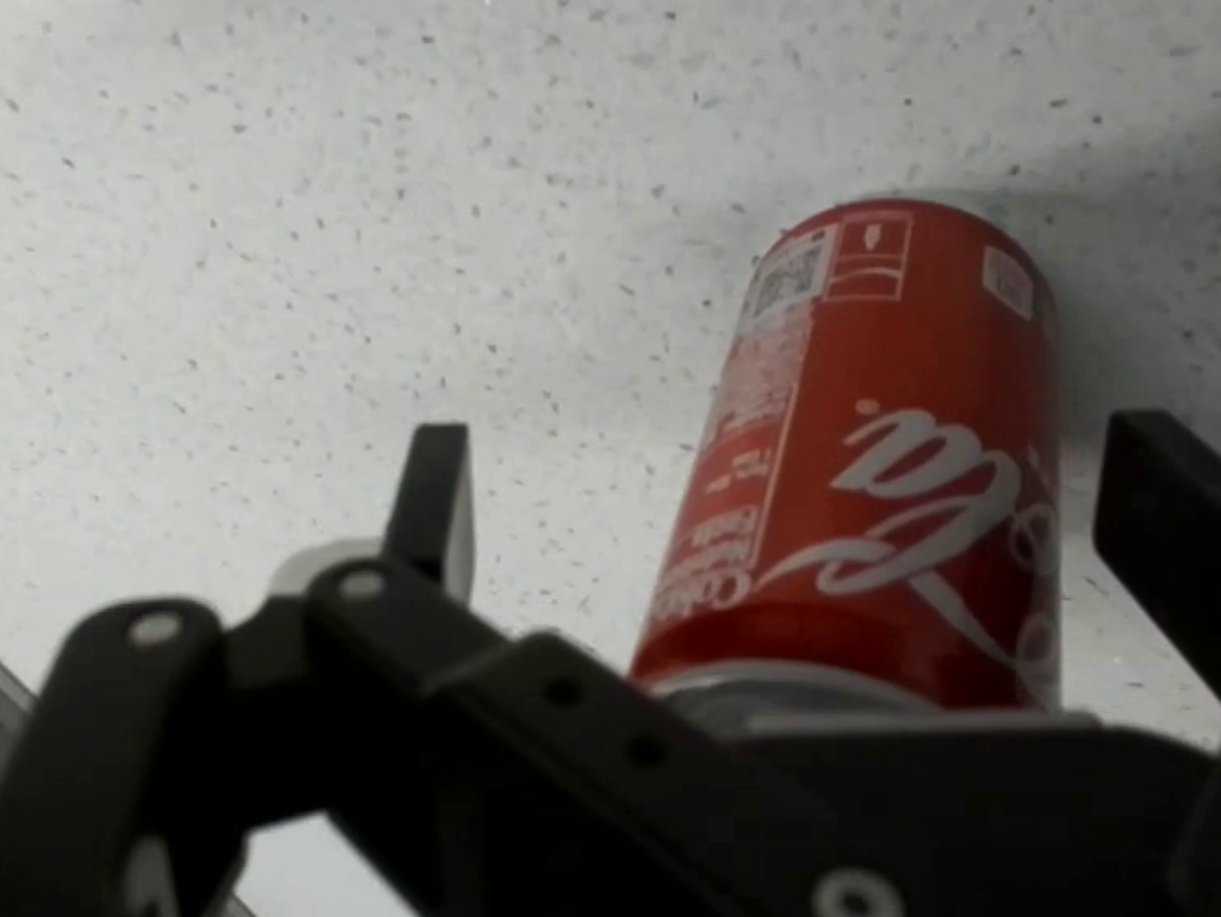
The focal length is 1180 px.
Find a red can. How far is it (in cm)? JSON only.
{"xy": [856, 592], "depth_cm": 14.7}
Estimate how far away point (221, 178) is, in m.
0.26
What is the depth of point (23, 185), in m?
0.28
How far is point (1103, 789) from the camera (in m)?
0.09
